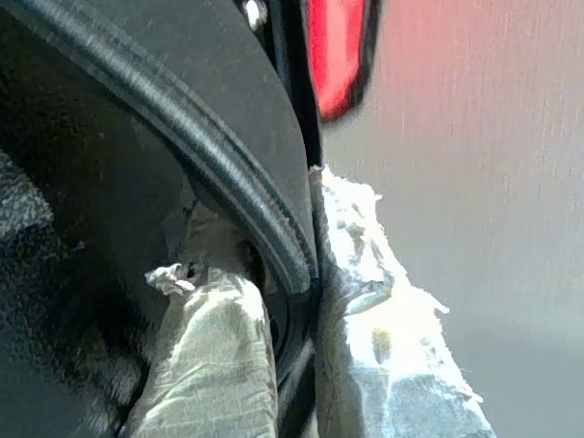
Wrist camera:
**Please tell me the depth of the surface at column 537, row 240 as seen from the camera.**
Around 15.6 in

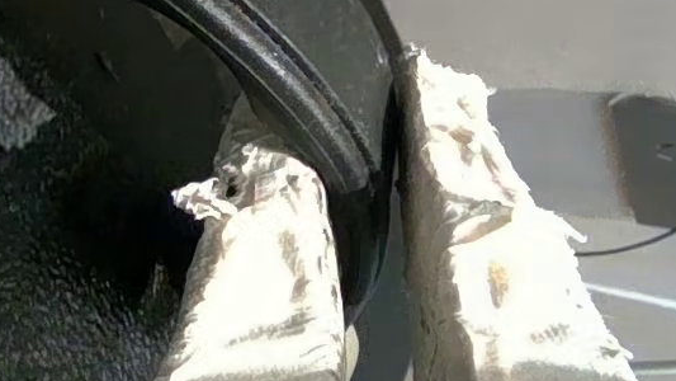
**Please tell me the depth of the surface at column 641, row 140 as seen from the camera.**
Around 17.2 in

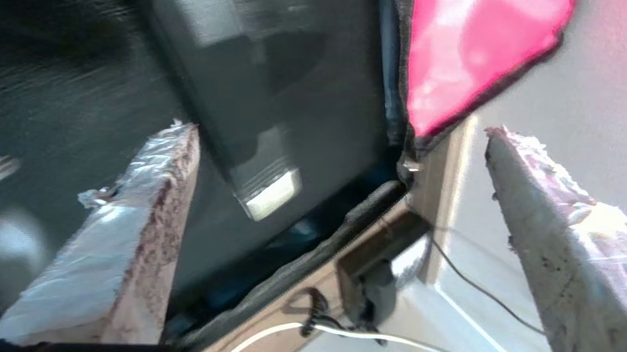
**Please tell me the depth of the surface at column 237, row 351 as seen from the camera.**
Around 25.8 in

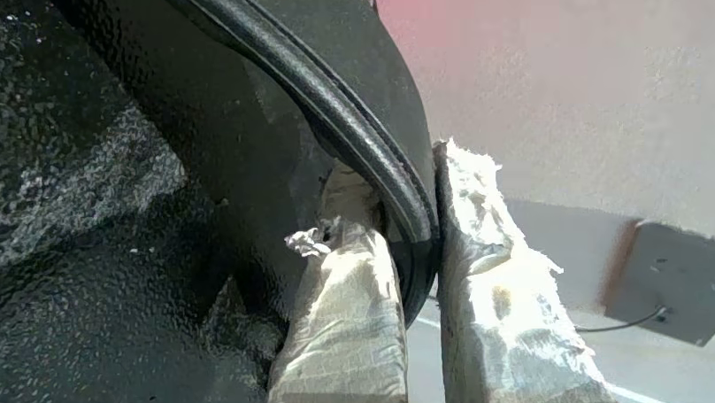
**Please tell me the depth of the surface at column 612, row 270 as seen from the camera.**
Around 19.4 in

